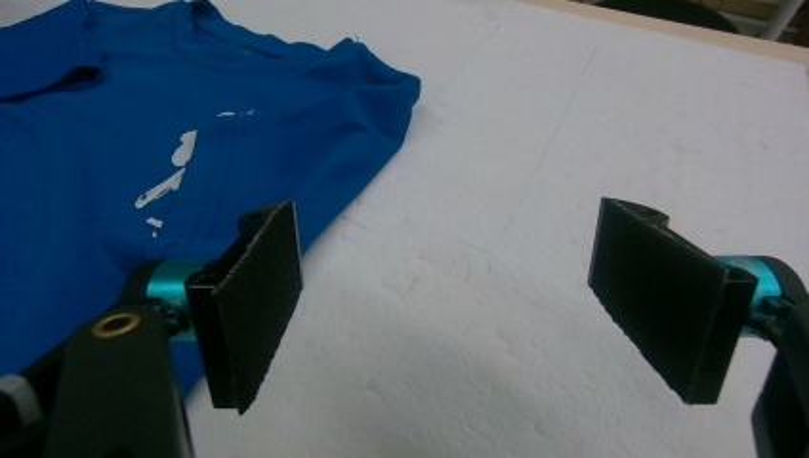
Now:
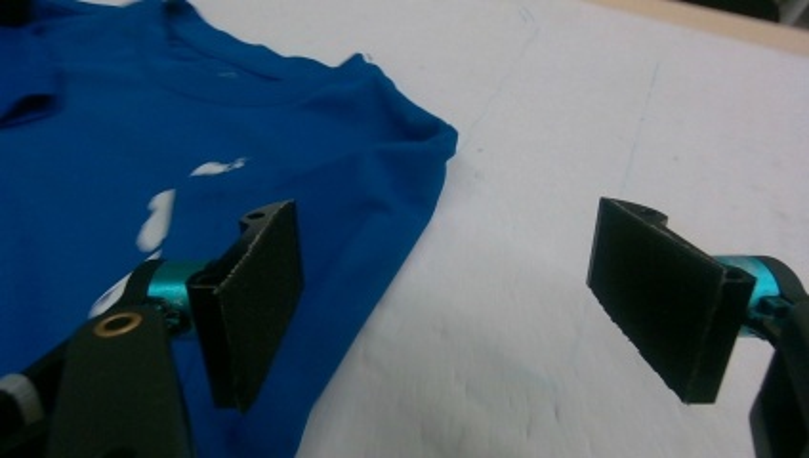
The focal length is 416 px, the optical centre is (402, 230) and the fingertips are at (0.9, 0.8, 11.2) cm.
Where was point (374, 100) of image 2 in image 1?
[358, 65]
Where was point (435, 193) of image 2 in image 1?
[403, 127]
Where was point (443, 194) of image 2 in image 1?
[410, 131]
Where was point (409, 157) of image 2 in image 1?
[381, 95]
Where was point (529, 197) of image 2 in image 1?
[480, 135]
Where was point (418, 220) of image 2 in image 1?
[388, 143]
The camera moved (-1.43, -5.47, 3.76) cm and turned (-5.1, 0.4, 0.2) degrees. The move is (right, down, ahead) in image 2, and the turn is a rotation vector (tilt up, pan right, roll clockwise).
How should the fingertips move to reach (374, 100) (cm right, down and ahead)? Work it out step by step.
In image 1: (358, 65)
Lens distortion: small
Corrected for the turn = (358, 65) rotated by (5.1, -0.4, -0.2) degrees = (353, 20)
Shift in y = 20 - 100 = -80 px
Pixels from centre = 20 - 230 = -210 px
Depth = (focal length * move down - pixels from centre * move ahead) / shift = (416 * (-5.47) - (-210) * 3.76) / (-80) = (-2275.52 - (-789.6)) / (-80) = -1485.92 / (-80) = 18.6 cm
Right of the camera = (x - centre x) * depth / focal length = (374 - 402) * 18.6 / 416 = -1.3 cm
Down from the camera = (y - centre y) * depth / focal length = (100 - 230) * 18.6 / 416 = -5.8 cm
Offset = (right, down, depth) - fingertips = (-1.3, -5.8, 18.6) - (0.9, 0.8, 11.2) = (-2.2, -6.6, 7.4) cm
Between the fingers? no
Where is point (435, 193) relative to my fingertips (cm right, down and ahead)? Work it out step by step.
In image 1: (403, 127)
Lens distortion: small
Corrected for the turn = (403, 127) rotated by (5.1, -0.4, -0.2) degrees = (400, 87)
Shift in y = 87 - 193 = -106 px
Pixels from centre = 87 - 230 = -143 px
Depth = (focal length * move down - pixels from centre * move ahead) / shift = (416 * (-5.47) - (-143) * 3.76) / (-106) = (-2275.52 - (-537.68)) / (-106) = -1737.84 / (-106) = 16.4 cm
Right of the camera = (x - centre x) * depth / focal length = (435 - 402) * 16.4 / 416 = 1.3 cm
Down from the camera = (y - centre y) * depth / focal length = (193 - 230) * 16.4 / 416 = -1.5 cm
Offset = (right, down, depth) - fingertips = (1.3, -1.5, 16.4) - (0.9, 0.8, 11.2) = (0.4, -2.3, 5.2) cm
Between the fingers? no
